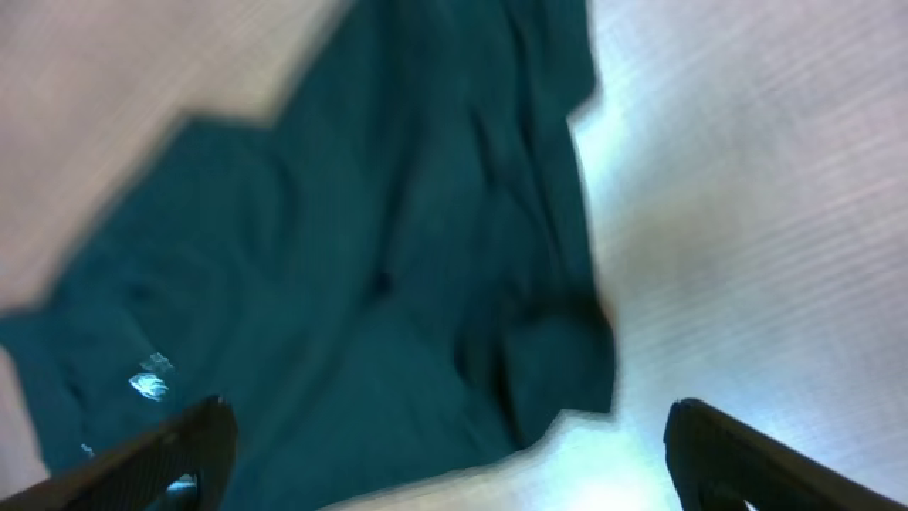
the fabric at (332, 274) fingertip range: 22.4 cm
